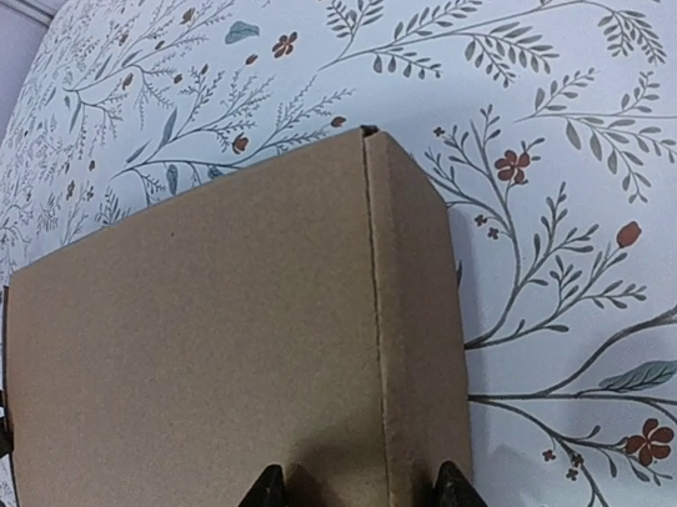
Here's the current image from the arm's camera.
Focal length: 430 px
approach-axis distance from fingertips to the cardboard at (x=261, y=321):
1.1 inches
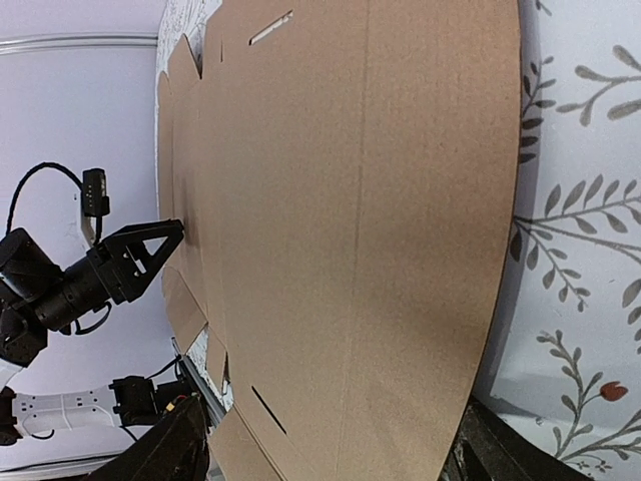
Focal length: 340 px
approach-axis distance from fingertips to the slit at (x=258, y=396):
4.3 inches
